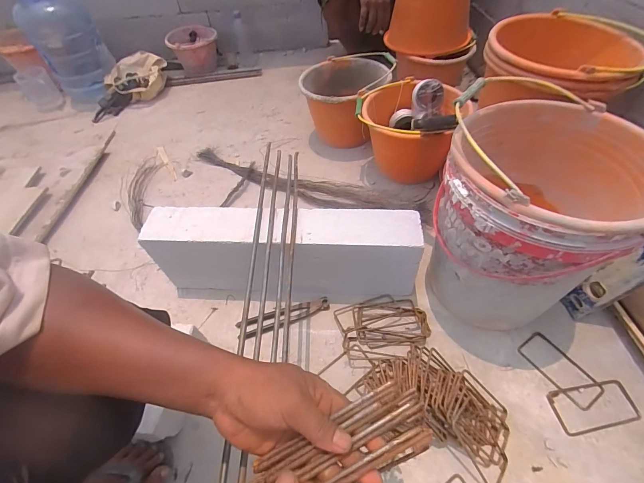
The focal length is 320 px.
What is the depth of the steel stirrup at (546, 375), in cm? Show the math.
Edge pixels: (524, 341), (596, 402)
Actual size ≈ 19.9 cm
Size in pixels = √((596 − 524)² + (402 − 341)²) = 94 px
Distance from the camera = focal length × actual size / size in pixels = 320 × 19.9 / 94 = 67.7 cm
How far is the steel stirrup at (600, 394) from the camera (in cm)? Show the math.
Edge pixels: (554, 416), (630, 396)
Actual size ≈ 15.3 cm
Size in pixels = √((630 − 554)² + (416 − 396)²) = 79 px
Distance from the camera = focal length × actual size / size in pixels = 320 × 15.3 / 79 = 62.0 cm
